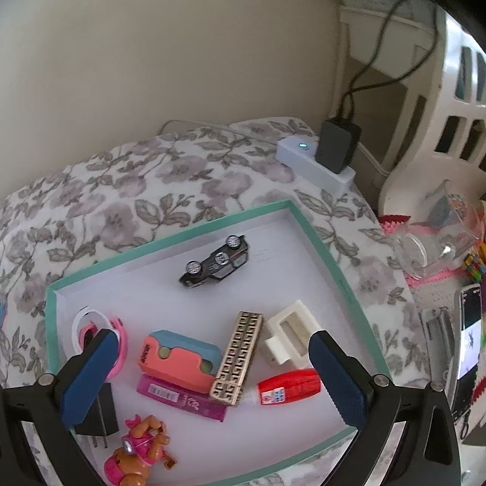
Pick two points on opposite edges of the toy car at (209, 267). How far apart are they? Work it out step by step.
Physical size ≈ 6.9 cm
Edges: (184, 284), (247, 243)
Size in pixels = √((247 − 184)² + (284 − 243)²) = 75 px
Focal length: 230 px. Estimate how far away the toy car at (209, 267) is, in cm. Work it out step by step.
Distance = focal length × physical size ÷ size in pixels = 230 × 6.9 ÷ 75 = 21.2 cm
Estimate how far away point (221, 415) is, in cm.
15.8
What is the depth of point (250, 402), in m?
0.17
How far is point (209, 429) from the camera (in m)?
0.16
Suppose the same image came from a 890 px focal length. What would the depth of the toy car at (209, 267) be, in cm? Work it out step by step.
Distance = focal length × physical size ÷ size in pixels = 890 × 6.9 ÷ 75 = 81.9 cm
